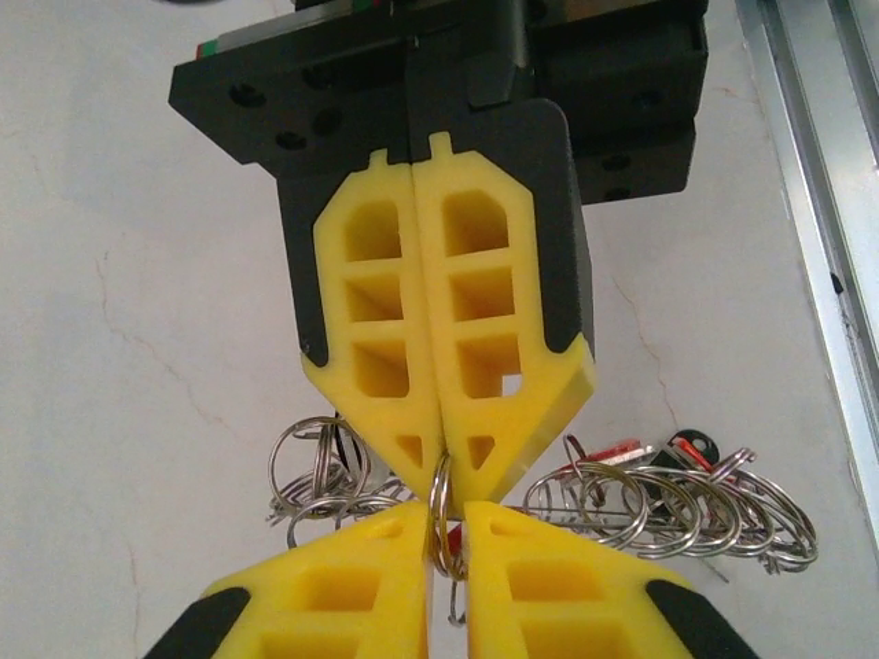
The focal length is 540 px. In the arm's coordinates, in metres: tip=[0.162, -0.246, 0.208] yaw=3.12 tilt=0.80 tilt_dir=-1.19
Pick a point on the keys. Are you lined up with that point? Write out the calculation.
Keys: at (691, 446)
Where the gripper would land if lowered vertically: (596, 494)
Offset right in the image ≈ 0.046 m
Offset up in the image ≈ 0.021 m
Image right, in the arm's axes = (cos(yaw), sin(yaw)) = (cos(3.12), sin(3.12)) = (-1.000, 0.022)
Image up, in the arm's axes = (-sin(yaw), cos(yaw)) = (-0.022, -1.000)
Move = offset right × image right + offset up × image up = 0.046 × (-1.000, 0.022) + 0.021 × (-0.022, -1.000) = (-0.046, -0.020) m
Goal = tip + move = (0.162, -0.246) + (-0.046, -0.020) = (0.116, -0.266) m
Length of the move = √((-0.046)² + (-0.020)²) = 0.050 m
Lined up (within 0.02 m)? 0.050 ≥ 0.02, so no
